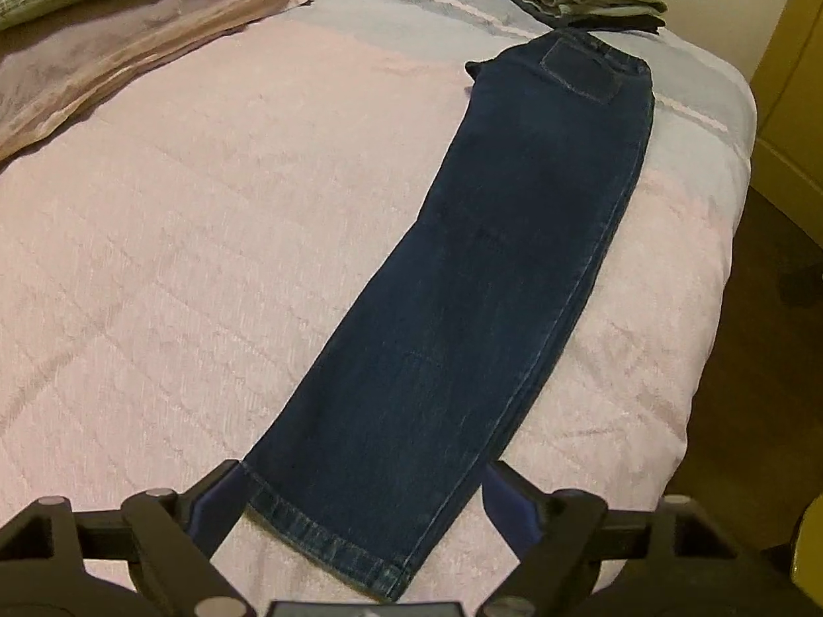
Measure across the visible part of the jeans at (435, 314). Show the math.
Real size ≈ 15.9 cm
Endpoints: (373, 276), (545, 382)
Apparent size = √((545 - 373)² + (382 - 276)²) = 202 px
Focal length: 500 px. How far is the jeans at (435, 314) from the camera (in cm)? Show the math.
Depth = focal length × real size / apparent size = 500 × 15.9 / 202 = 39.4 cm
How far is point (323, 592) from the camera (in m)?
0.280
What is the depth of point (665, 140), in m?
0.560
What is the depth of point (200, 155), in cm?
48.7
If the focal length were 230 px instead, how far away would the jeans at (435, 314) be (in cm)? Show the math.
Depth = focal length × real size / apparent size = 230 × 15.9 / 202 = 18.1 cm
